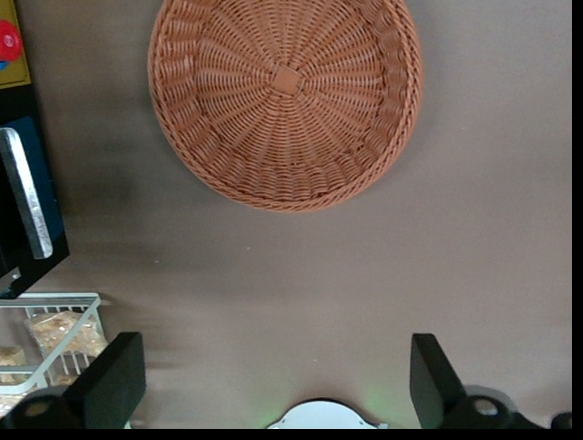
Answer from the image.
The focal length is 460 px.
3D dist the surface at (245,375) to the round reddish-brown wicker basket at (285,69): 0.476 metres.
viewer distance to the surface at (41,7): 0.530 metres.
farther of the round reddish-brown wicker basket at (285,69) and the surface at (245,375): The surface at (245,375).
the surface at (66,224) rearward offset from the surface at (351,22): 0.171 metres.
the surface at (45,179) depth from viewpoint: 0.560 metres.
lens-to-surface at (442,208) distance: 0.570 metres.
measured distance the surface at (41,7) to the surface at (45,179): 0.199 metres.
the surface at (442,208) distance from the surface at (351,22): 0.254 metres.
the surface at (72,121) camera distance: 0.585 metres.
